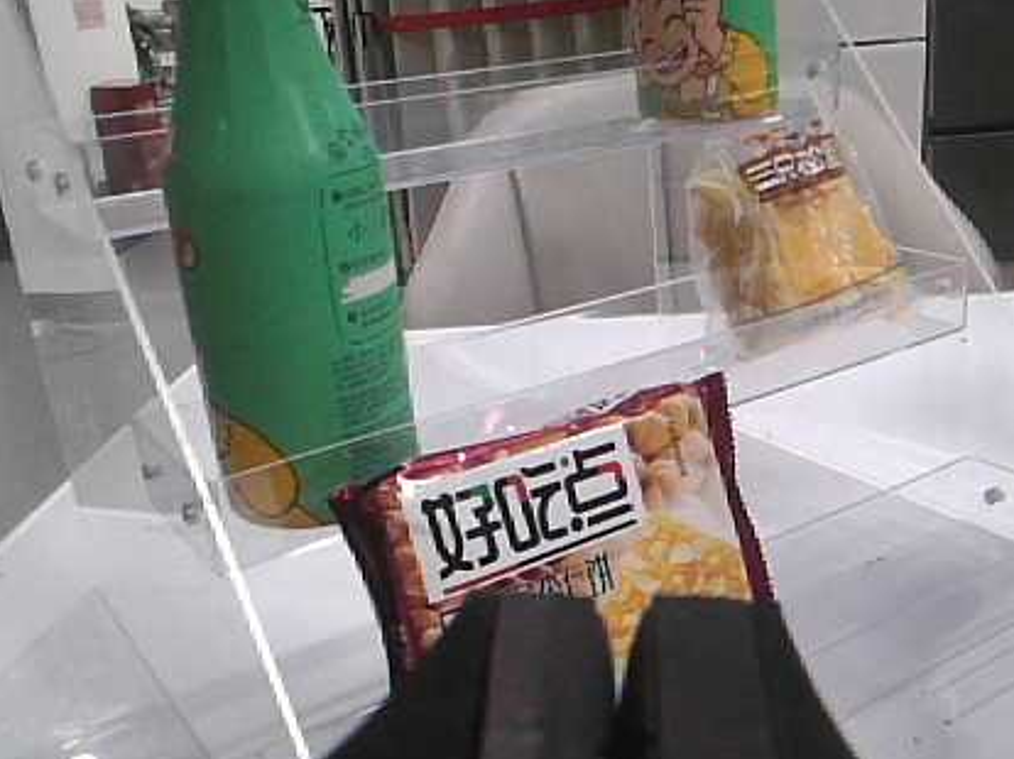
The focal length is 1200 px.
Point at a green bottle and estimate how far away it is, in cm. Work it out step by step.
Position in the image: (280, 243)
Endpoints: (168, 214), (382, 173)
Size in pixels = sqrt((382 - 168)^2 + (214 - 173)^2) = 218 px
True size: about 6.4 cm
Distance = focal length * true size / size in pixels = 1200 * 6.4 / 218 = 35.2 cm
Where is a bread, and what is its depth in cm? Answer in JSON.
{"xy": [794, 231], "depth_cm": 49.4}
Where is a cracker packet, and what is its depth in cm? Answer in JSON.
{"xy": [567, 525], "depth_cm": 37.4}
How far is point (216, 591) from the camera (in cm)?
56.7
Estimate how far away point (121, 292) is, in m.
0.37
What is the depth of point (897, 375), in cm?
77.5
